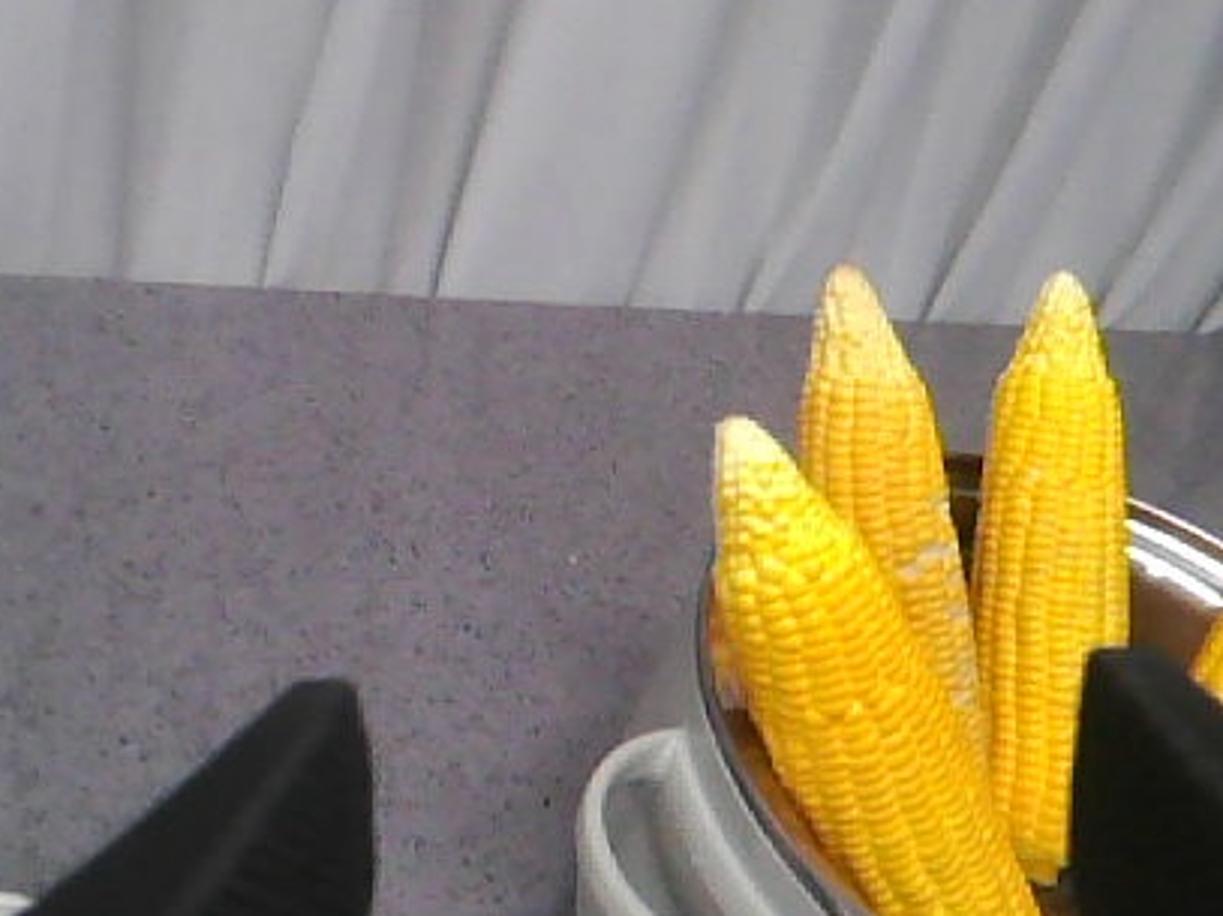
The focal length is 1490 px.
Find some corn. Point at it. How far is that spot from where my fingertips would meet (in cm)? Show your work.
Where the fingertips would meet: pixel (724, 760), depth ≈ 12.0 cm
Corn: pixel (851, 713), depth ≈ 34.5 cm
Forward = object depth − fingertip depth = 34.5 − 12.0 = 22.5 cm
Right of the fingertips ≈ 3.0 cm
Down from the fingertips ≈ 4.5 cm
Distance = √(forward² + right² + down²) = √(22.5² + 3.0² + 4.5²) = 23.1 cm
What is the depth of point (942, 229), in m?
0.879
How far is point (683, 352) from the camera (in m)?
0.786
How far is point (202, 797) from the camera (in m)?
0.094
